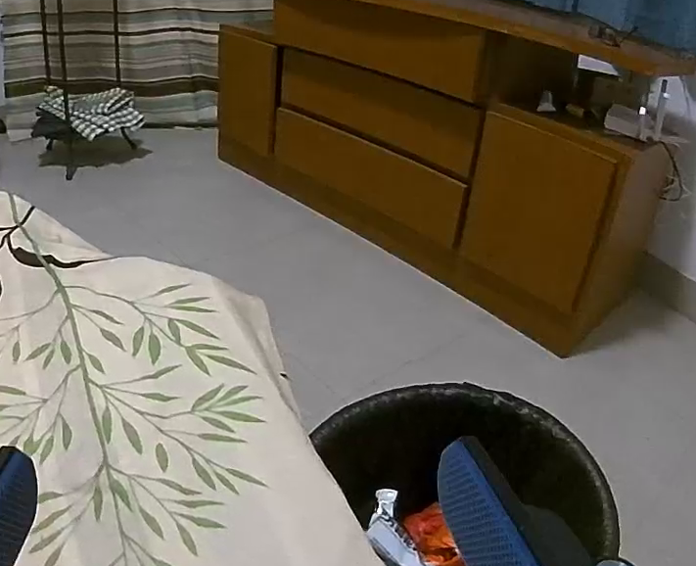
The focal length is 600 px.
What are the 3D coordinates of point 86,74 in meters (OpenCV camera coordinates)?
(-0.956, -0.798, 2.011)

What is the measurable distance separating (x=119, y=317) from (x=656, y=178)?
4.415 ft

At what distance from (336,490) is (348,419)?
0.667 ft

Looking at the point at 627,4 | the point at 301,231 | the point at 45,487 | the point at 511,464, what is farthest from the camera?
the point at 301,231

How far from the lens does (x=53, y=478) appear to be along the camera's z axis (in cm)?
23.9

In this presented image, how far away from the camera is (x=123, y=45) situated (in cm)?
202.1

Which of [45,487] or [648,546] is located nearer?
[45,487]

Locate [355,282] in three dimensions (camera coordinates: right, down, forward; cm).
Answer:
(2.0, -0.1, 151.2)

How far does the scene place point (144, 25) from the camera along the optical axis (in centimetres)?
201.9

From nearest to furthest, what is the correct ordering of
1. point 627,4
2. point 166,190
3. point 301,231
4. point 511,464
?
point 511,464 → point 627,4 → point 301,231 → point 166,190

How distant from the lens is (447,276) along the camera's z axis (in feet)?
4.998

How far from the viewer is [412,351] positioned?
51.82 inches

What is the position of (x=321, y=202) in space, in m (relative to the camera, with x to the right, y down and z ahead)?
(-0.076, -0.239, 1.773)

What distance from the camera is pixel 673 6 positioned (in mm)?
1297

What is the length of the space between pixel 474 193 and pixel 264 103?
762 millimetres

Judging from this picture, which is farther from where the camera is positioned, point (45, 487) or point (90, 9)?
point (90, 9)

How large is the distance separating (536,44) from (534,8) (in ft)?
1.323

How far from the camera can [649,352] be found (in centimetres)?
142.1

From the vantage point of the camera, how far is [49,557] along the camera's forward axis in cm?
20.6

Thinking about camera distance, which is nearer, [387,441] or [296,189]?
[387,441]

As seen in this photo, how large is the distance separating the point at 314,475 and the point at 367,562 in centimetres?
5.0

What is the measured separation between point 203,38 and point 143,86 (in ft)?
0.978

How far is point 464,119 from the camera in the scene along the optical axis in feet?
4.323
